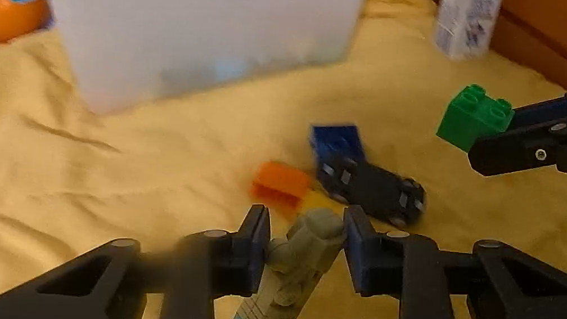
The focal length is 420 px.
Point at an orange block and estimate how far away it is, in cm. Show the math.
Pixel: (279, 187)
Opposite edges: (256, 175), (303, 197)
Apparent size = √((303 − 256)² + (197 − 175)²) = 52 px
Real size ≈ 3.1 cm
Distance = focal length × real size ÷ apparent size = 420 × 3.1 ÷ 52 = 25.0 cm
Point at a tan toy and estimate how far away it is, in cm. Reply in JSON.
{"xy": [298, 260], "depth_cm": 12.8}
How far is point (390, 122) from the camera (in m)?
0.313
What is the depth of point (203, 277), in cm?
8.1
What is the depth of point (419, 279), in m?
0.079
